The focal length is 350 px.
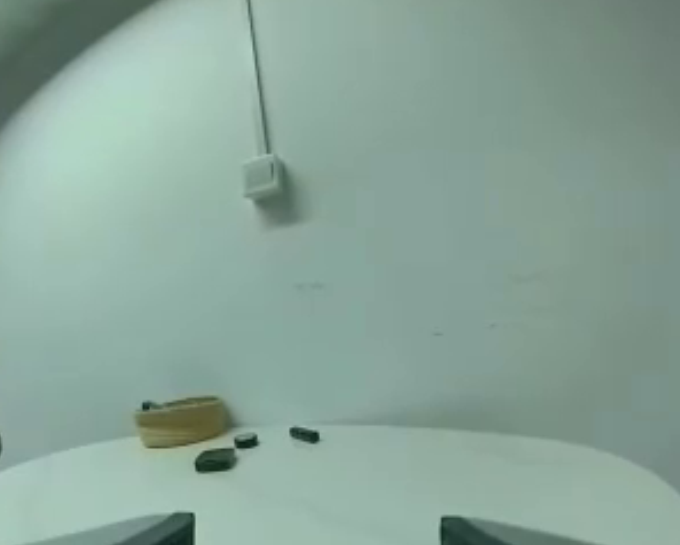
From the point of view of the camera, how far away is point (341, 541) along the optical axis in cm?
29.7

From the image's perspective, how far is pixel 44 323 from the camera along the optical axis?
101.8 cm

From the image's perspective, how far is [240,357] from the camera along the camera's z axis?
0.80 metres

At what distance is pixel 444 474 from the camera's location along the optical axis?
42.7cm

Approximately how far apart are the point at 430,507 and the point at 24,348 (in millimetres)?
1549

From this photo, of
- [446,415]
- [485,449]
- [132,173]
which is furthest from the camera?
[132,173]

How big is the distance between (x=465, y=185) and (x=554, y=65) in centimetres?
36.6

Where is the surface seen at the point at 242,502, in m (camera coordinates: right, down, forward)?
(-0.132, 0.313, 0.397)

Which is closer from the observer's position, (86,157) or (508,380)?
(508,380)

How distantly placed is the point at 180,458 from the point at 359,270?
547mm

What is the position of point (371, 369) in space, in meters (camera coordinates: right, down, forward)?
(0.069, 0.205, 0.724)

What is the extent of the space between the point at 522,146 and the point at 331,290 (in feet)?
1.68

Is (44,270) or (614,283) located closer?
(614,283)

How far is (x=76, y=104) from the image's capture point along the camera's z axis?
1080 mm

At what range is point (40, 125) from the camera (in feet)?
3.75

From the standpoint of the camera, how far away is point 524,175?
2.266ft

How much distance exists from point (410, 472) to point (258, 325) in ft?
1.61

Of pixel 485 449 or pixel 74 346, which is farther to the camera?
pixel 74 346

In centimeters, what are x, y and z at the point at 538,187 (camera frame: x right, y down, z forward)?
(40.5, -18.4, 68.1)

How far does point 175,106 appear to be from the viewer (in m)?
0.94

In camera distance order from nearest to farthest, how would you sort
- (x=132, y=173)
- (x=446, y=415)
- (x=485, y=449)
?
(x=485, y=449) → (x=446, y=415) → (x=132, y=173)

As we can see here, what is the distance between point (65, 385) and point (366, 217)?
1.15 m

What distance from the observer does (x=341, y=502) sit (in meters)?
0.38
